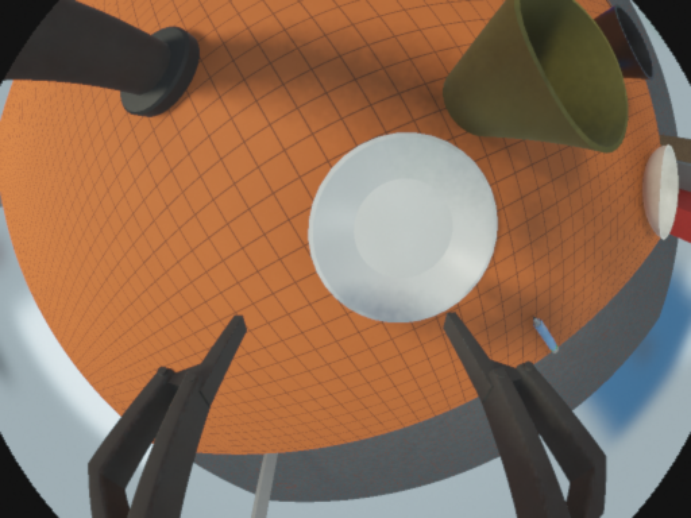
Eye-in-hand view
The direct distance between the marker near (545, 335) and the plate near (402, 227) works out to 24.4 cm.
The z-distance from the camera to the marker near (545, 335) is 21.8 cm.
Between the cup near (522, 88) and the spot at (158, 154), the one more in the foreground is the cup near (522, 88).
The spot at (95, 189) sits 16.1 cm from the camera.
The cup near (522, 88) and the spot at (269, 256) are 20.1 cm apart.
Of the plate near (402, 227) and the spot at (316, 460), the camera is closer to the plate near (402, 227).
Relative to the camera, the spot at (269, 256) sits at a depth of 19.2 cm.
